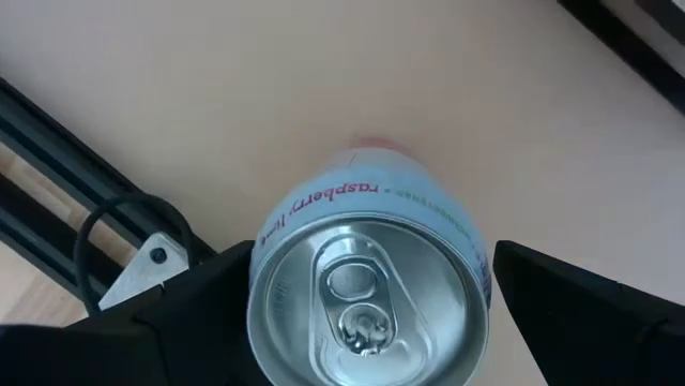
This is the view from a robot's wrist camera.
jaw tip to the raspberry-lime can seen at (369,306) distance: 28 mm
